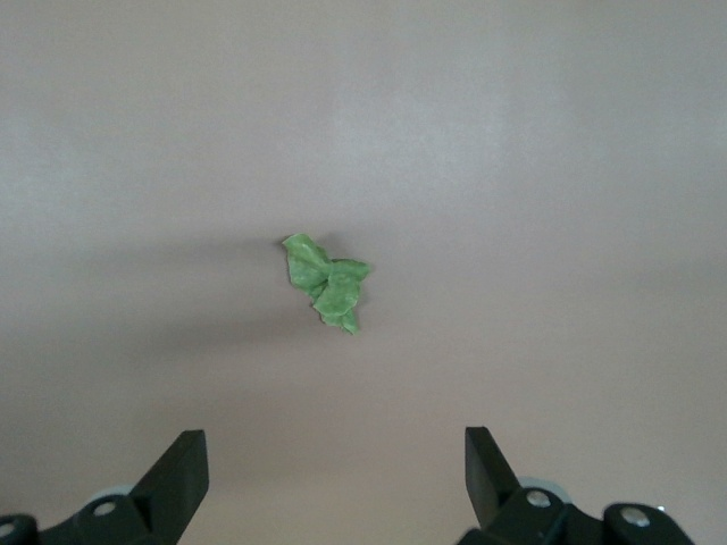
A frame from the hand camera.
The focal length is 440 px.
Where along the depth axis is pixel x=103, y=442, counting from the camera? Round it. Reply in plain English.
About 56 centimeters.
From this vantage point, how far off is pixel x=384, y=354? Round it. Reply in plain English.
Roughly 55 centimeters.
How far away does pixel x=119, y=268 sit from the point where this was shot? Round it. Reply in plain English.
Pixel x=119, y=268 sits about 52 centimeters away.
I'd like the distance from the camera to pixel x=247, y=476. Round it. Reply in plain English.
I'd estimate 57 centimeters.
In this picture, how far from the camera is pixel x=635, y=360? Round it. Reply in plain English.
I'd estimate 57 centimeters.
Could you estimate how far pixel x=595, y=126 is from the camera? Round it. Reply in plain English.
Approximately 52 centimeters.
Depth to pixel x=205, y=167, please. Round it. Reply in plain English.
50 centimeters from the camera.
